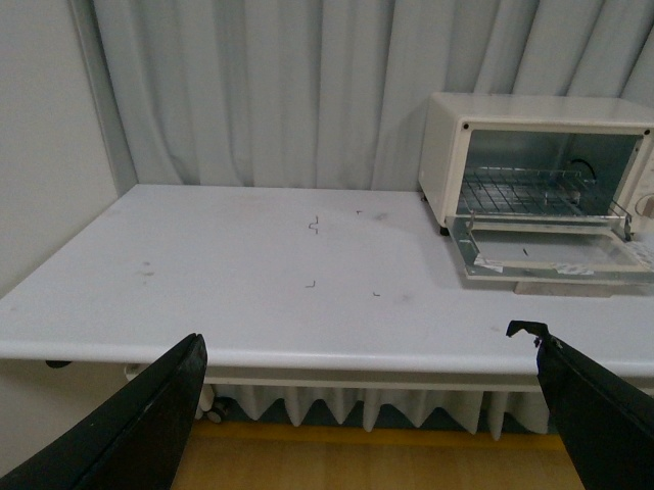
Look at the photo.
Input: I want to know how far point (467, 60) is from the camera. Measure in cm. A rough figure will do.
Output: 70 cm
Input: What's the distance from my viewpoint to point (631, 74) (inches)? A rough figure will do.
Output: 27 in
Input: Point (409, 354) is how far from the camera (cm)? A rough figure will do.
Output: 45 cm
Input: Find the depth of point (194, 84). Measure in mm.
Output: 732 mm
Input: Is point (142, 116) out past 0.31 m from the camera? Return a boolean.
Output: true
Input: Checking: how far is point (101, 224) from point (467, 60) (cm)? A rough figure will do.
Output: 70 cm
